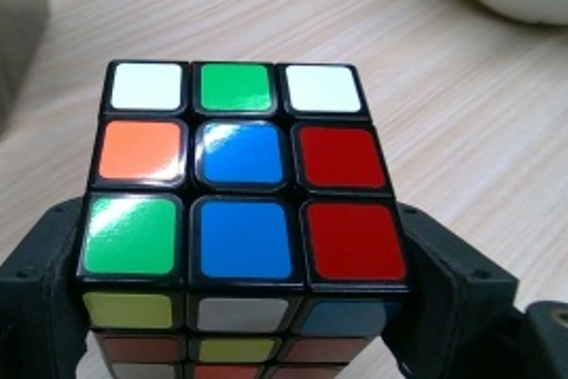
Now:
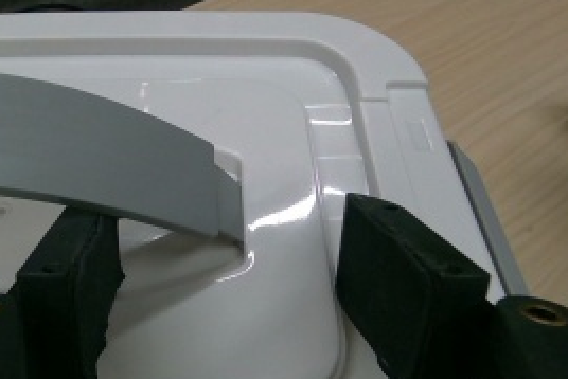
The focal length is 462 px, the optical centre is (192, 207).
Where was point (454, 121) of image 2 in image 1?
out of view
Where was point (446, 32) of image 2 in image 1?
out of view
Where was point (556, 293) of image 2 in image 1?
out of view
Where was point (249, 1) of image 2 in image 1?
out of view
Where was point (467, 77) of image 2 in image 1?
out of view
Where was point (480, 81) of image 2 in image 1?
out of view
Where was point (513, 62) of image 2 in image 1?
out of view
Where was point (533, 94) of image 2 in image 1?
out of view
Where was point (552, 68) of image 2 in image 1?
out of view
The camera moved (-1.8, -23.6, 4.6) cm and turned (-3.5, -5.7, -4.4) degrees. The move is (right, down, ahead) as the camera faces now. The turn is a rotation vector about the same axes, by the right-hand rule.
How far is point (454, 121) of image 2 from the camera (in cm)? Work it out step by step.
Match in image 1: out of view, so can't triangulate
Depth by eye ≈ 31.1 cm
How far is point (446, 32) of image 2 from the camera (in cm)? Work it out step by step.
Match in image 1: out of view, so can't triangulate
Depth by eye ≈ 36.7 cm
